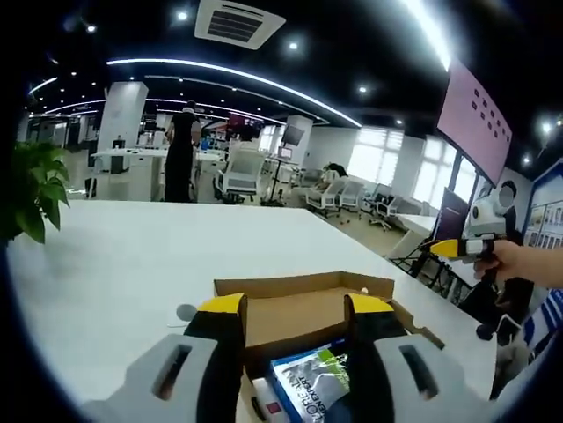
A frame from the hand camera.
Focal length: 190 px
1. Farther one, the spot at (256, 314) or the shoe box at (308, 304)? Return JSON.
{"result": "shoe box at (308, 304)"}
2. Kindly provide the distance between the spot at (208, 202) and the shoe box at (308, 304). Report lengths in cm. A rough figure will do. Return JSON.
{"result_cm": 278}
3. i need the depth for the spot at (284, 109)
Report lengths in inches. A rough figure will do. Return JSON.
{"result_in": 224}
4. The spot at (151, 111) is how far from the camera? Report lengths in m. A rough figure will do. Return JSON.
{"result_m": 3.95}
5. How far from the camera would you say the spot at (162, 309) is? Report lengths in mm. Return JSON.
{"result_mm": 237}
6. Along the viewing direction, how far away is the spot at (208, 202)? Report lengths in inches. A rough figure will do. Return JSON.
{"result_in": 107}
